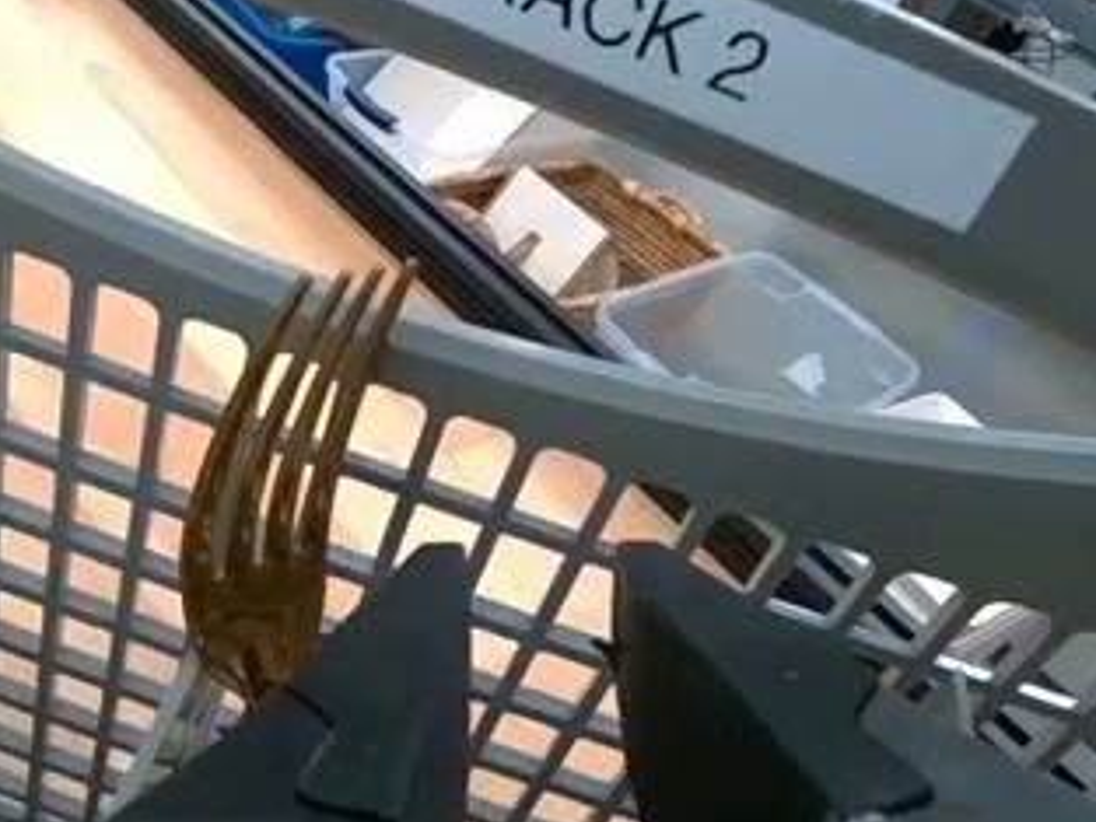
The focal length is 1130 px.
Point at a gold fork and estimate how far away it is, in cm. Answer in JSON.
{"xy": [260, 508], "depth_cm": 14.0}
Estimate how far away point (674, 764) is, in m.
0.09
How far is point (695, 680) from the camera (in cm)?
8.3
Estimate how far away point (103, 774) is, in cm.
20.0
